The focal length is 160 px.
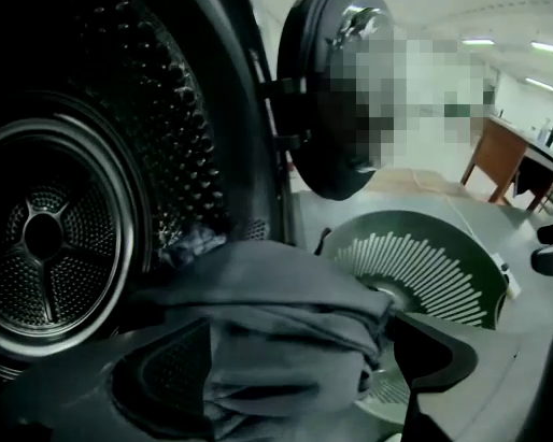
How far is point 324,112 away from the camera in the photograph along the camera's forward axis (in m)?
0.183

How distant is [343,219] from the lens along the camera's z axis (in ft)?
2.164

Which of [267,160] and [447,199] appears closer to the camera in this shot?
[267,160]

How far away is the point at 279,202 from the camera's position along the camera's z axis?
0.809 ft

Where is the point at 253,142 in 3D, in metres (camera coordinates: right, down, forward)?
(-0.028, -0.091, 0.183)

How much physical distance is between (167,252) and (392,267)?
0.514m

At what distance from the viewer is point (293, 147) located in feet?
0.665

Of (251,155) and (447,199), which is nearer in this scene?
(251,155)

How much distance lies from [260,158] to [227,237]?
0.117 meters

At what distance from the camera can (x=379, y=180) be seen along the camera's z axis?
98.5 cm

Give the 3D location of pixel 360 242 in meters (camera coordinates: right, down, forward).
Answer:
(0.176, 0.043, 0.309)

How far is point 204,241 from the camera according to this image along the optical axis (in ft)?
0.860

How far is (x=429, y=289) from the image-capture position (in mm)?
277

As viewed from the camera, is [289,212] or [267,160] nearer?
[267,160]

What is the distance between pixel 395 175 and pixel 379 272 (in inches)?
38.64

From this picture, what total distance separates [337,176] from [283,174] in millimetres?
103

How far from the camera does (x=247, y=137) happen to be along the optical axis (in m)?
0.178

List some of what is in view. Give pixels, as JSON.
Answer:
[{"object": "grey garment", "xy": [278, 318]}]
